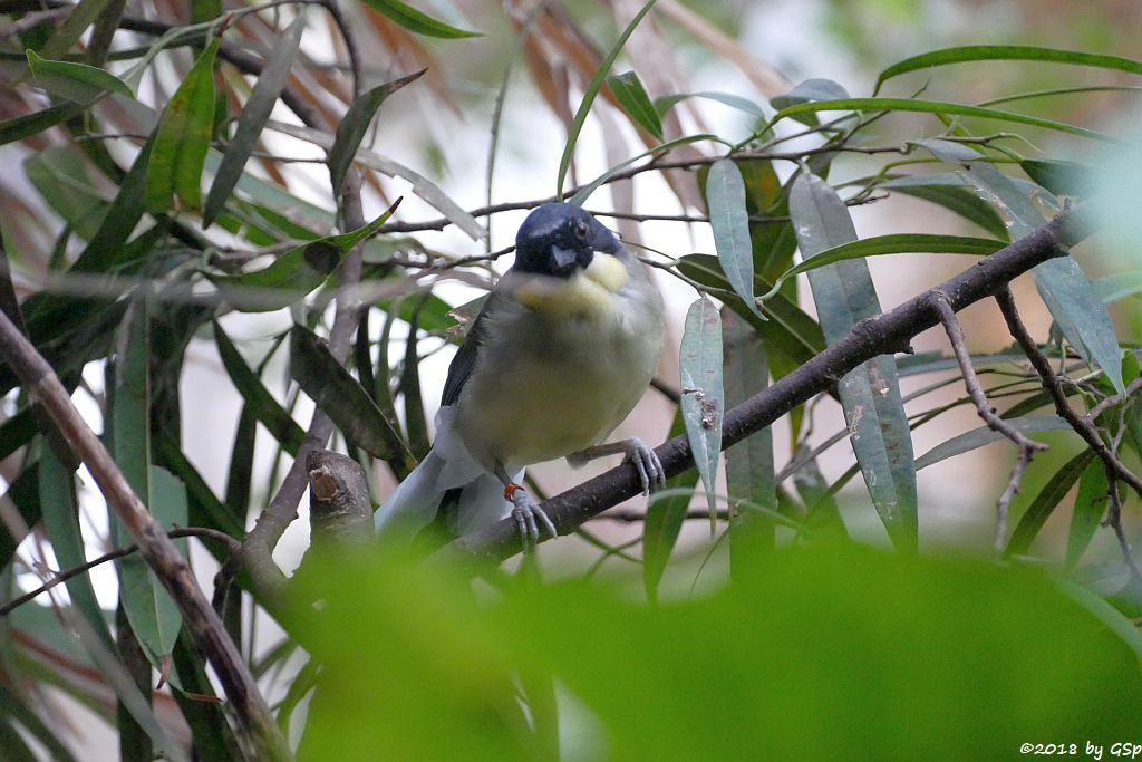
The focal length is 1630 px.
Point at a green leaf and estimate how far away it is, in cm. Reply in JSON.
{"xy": [871, 377], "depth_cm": 60.3}
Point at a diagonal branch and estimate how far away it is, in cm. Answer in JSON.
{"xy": [799, 381], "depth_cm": 56.6}
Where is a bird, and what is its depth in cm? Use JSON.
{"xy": [539, 381], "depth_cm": 71.3}
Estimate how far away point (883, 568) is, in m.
0.341
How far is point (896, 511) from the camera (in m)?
0.570
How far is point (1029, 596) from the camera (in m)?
0.343
